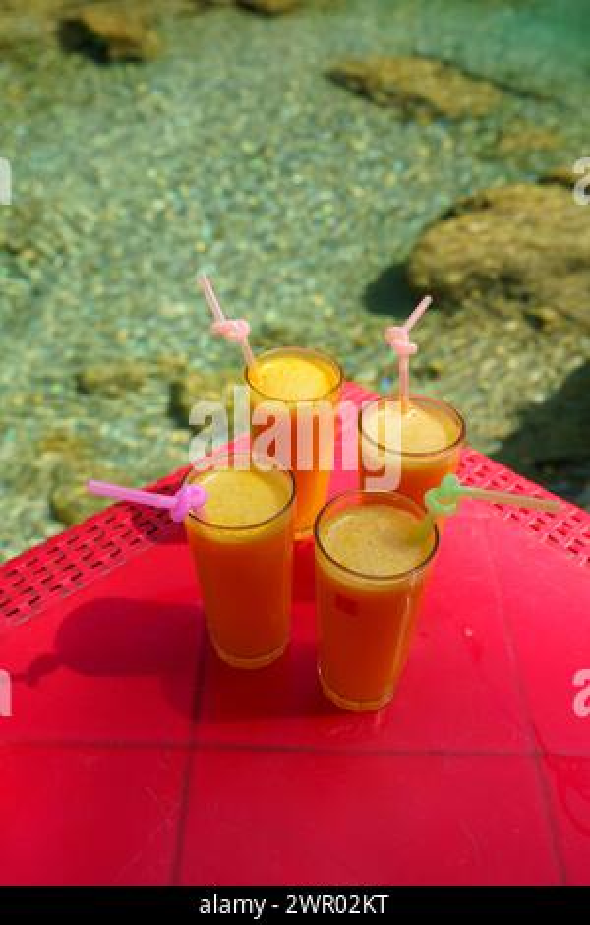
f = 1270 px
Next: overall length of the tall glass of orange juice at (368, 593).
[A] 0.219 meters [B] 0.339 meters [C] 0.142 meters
[C] 0.142 meters
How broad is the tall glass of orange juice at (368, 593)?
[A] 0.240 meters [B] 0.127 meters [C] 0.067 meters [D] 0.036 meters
[C] 0.067 meters
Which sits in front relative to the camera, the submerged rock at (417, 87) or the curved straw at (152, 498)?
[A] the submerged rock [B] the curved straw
[B] the curved straw
